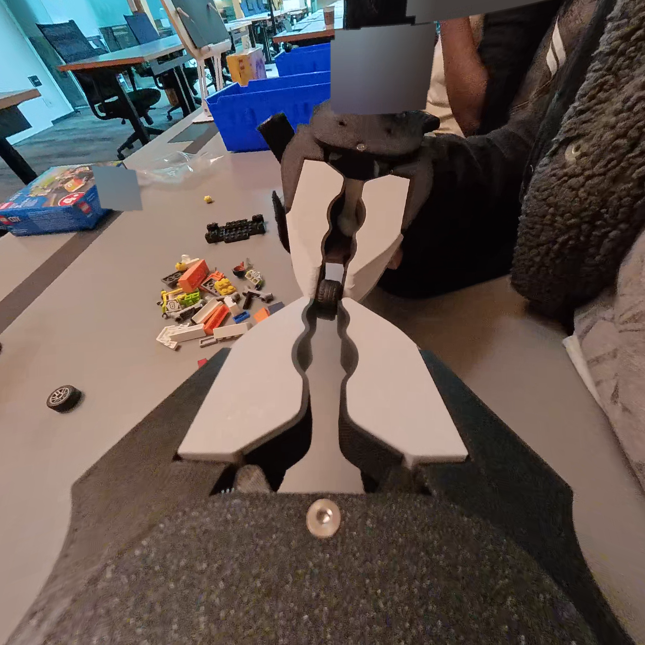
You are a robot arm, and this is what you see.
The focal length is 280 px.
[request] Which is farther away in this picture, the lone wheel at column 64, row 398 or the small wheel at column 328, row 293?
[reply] The lone wheel.
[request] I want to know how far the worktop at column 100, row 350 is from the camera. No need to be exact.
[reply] About 285 mm.
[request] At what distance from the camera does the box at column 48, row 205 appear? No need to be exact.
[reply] About 436 mm.
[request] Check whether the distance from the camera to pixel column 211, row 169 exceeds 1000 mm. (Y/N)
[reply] N.
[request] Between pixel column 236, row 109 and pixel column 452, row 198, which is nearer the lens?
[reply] Pixel column 452, row 198.
